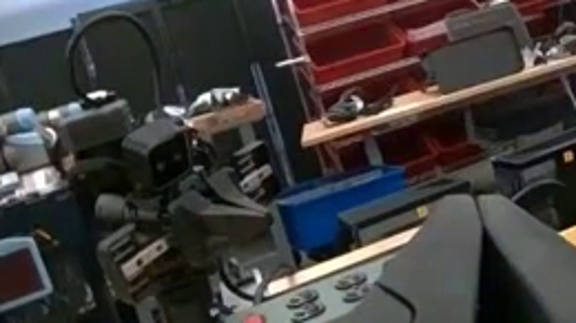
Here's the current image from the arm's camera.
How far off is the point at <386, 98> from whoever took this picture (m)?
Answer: 3.43 metres
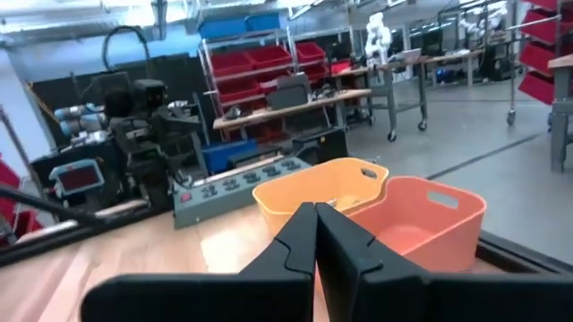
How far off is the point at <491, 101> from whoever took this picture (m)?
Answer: 4.37 metres
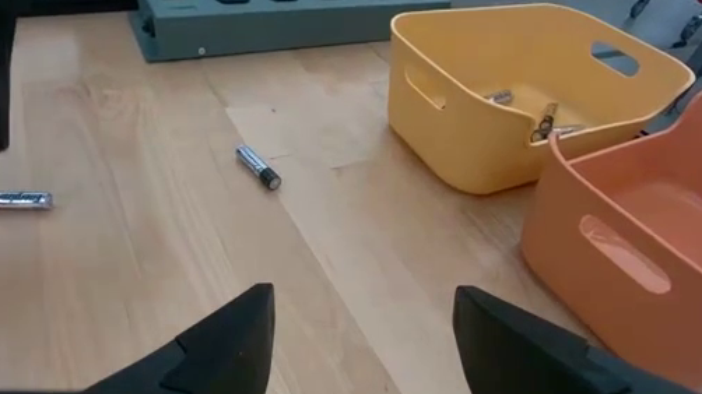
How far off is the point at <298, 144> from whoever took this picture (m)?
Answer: 0.34 metres
